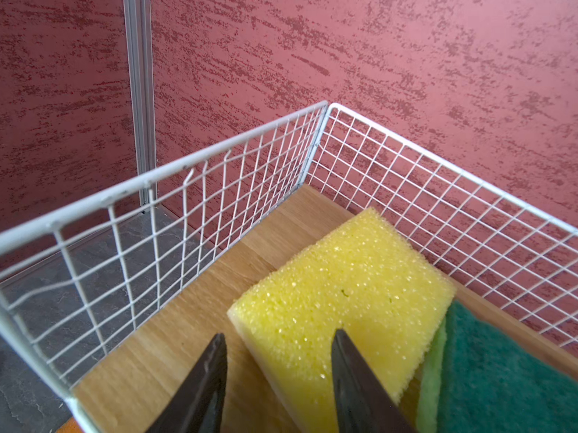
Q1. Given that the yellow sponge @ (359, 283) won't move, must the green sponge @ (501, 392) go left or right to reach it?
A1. left

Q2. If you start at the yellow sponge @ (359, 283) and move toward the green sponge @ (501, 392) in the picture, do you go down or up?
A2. down

